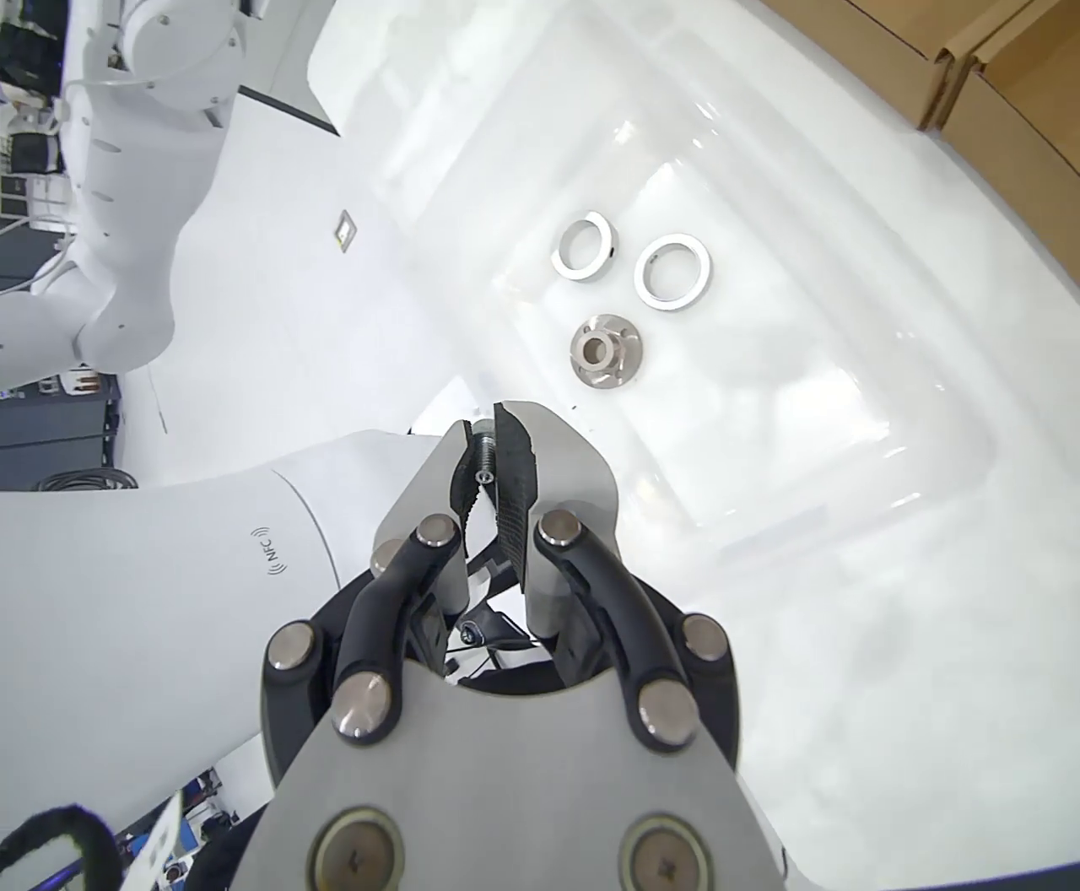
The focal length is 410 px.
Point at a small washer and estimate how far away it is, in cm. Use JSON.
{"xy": [669, 242], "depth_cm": 26.7}
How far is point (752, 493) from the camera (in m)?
0.270
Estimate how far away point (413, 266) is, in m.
0.429
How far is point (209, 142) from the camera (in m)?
0.301
